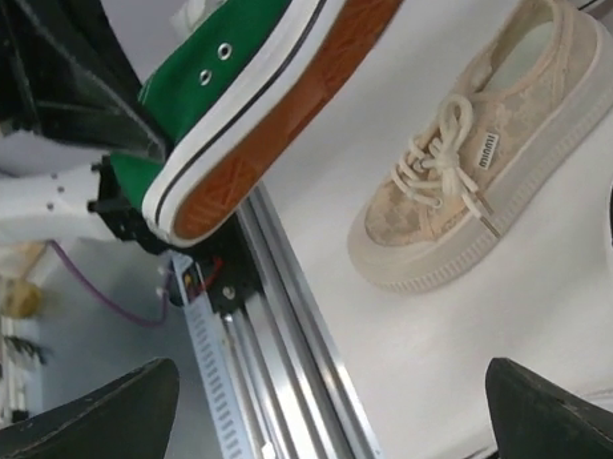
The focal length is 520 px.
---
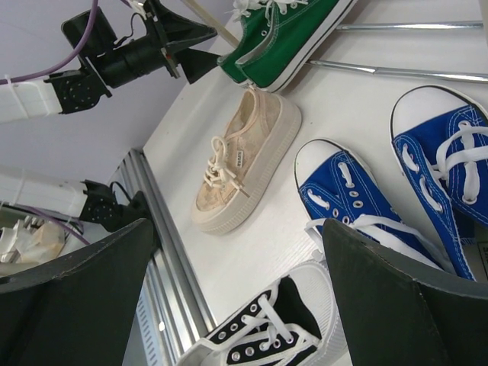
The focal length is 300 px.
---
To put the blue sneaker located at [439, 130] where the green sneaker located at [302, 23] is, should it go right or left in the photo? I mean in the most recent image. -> Left
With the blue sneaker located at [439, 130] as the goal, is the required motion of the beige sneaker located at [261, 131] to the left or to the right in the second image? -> Right
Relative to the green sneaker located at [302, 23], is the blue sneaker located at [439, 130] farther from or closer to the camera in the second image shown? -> Closer
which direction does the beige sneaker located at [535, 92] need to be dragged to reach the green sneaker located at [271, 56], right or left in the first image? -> Left
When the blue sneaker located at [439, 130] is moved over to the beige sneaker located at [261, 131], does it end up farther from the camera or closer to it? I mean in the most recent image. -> Farther
